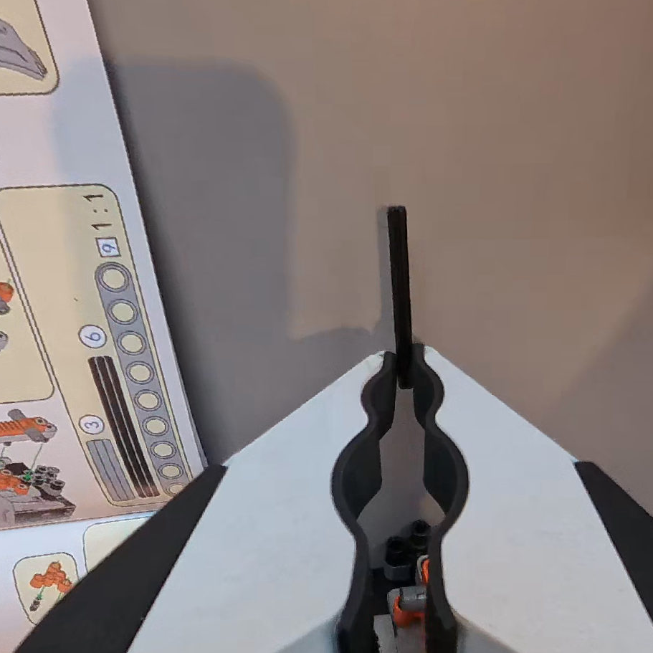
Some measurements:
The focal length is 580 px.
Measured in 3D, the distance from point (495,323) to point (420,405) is 5.1cm.
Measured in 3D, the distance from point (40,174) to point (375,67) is 7.4cm.
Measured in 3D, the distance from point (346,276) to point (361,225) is 1.4cm.
